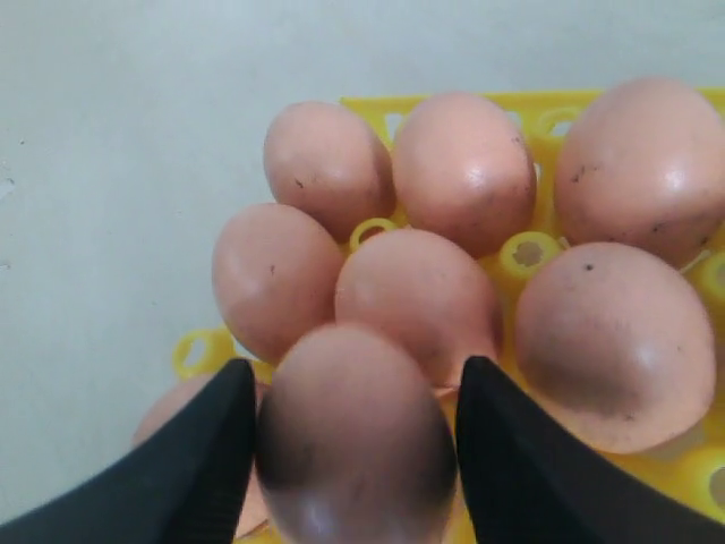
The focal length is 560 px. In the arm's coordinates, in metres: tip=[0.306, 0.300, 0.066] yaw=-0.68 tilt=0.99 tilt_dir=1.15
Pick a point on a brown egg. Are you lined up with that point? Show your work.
Brown egg: at (357, 436)
Going straight down, the gripper lands at: (358, 397)
Gap right in the picture ~ 0.005 m
Gap up in the picture ~ -0.013 m
Picture right, in the arm's axes = (cos(yaw), sin(yaw)) = (cos(-0.68), sin(-0.68)) = (0.778, -0.629)
Picture up, in the arm's axes = (-sin(yaw), cos(yaw)) = (0.629, 0.778)
Move = gap right * picture right + gap up * picture up = 0.005 * (0.778, -0.629) + (-0.013) * (0.629, 0.778) = (-0.004, -0.013) m
Goal = tip + move = (0.306, 0.300) + (-0.004, -0.013) = (0.302, 0.287) m
Distance to move = sqrt((-0.004)**2 + (-0.013)**2) = 0.014 m
Lined up (within 0.02 m)? 0.014 < 0.02, so yes
